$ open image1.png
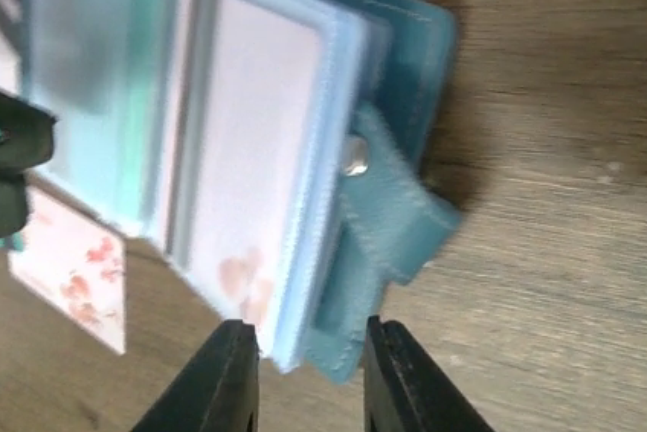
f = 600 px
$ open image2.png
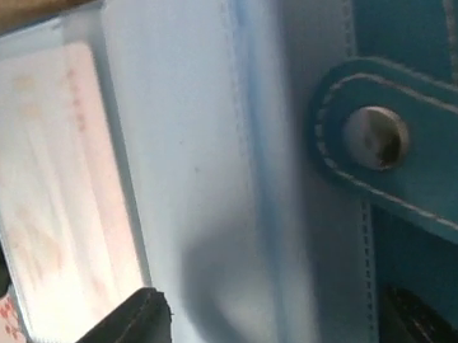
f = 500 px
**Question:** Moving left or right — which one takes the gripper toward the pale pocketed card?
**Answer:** Left

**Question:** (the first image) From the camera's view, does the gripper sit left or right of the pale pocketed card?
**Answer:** Right

